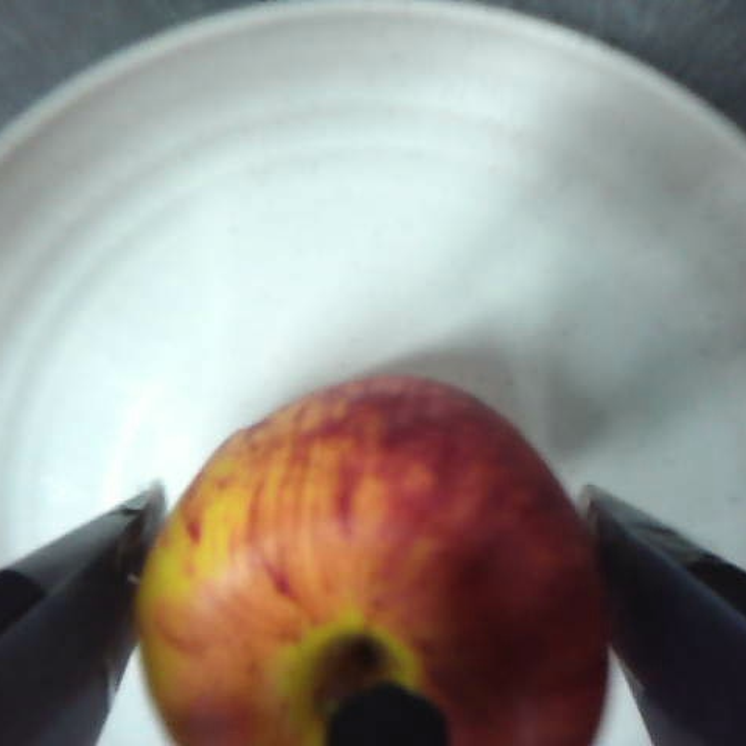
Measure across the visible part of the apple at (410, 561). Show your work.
Real span ~ 5.8 cm
Opposite edges: (149, 561), (594, 561)
Span in pixels = 594 - 149 = 445 px
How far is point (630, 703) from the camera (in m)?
0.146
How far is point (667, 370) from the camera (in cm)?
13.7
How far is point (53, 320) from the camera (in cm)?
14.0
